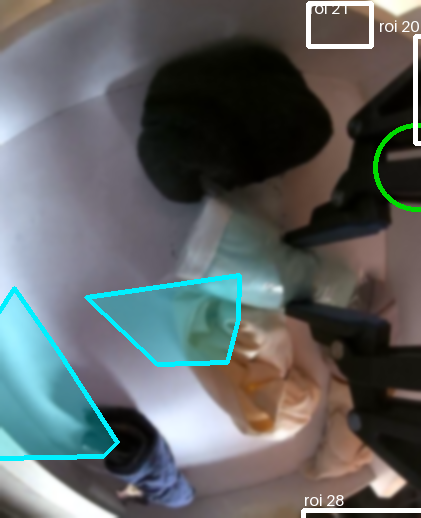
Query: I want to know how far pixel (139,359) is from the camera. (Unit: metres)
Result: 0.140m
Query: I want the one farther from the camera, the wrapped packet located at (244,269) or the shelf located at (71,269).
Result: The shelf
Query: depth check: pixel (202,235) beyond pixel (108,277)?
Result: No
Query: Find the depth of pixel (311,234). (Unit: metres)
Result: 0.092m
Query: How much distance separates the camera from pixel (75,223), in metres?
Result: 0.117m
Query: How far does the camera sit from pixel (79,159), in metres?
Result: 0.109m
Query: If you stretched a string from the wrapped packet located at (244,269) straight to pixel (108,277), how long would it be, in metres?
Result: 0.077m
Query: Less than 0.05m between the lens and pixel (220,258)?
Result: No
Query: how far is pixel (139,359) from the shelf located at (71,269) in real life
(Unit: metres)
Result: 0.070m
